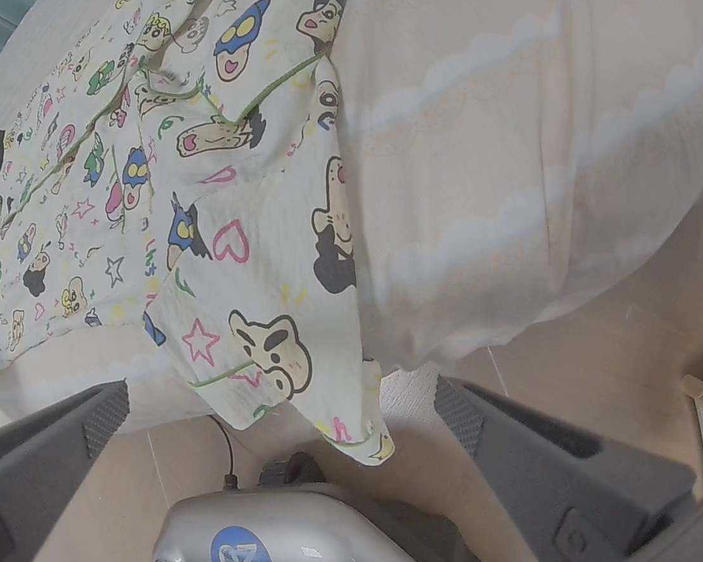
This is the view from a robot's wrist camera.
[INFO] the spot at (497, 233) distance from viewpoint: 14.3cm.
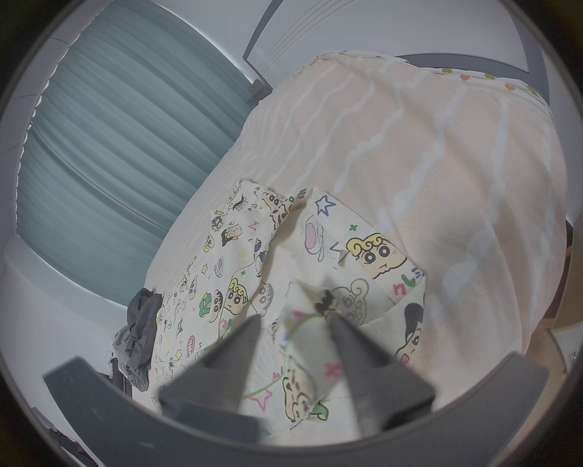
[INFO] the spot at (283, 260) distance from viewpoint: 18.3cm.
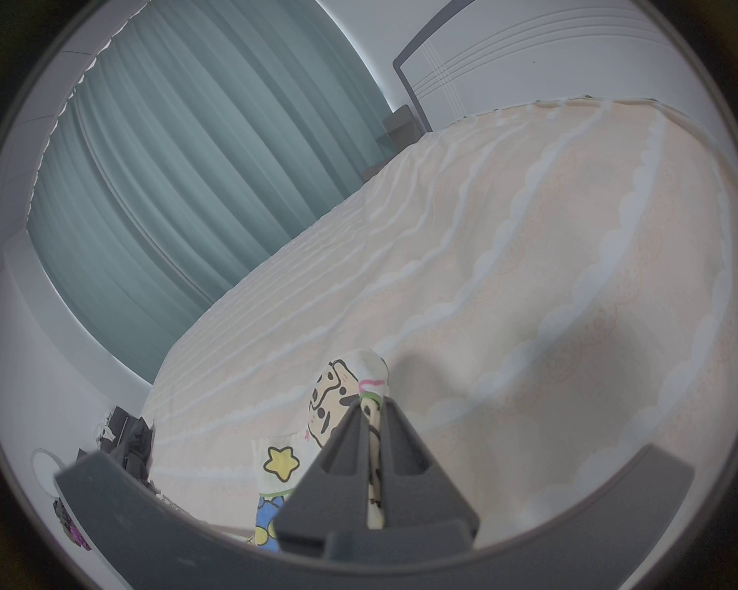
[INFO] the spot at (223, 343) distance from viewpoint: 42.9cm.
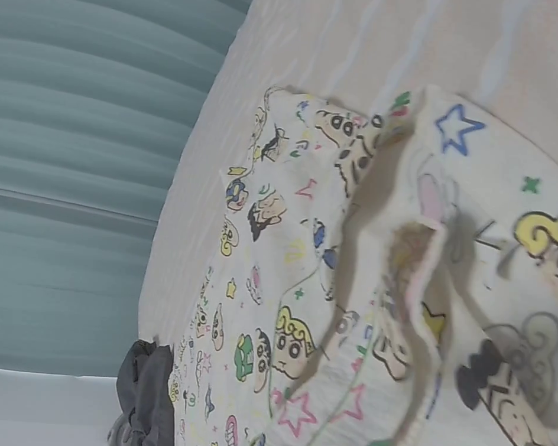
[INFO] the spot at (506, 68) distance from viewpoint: 11.0cm.
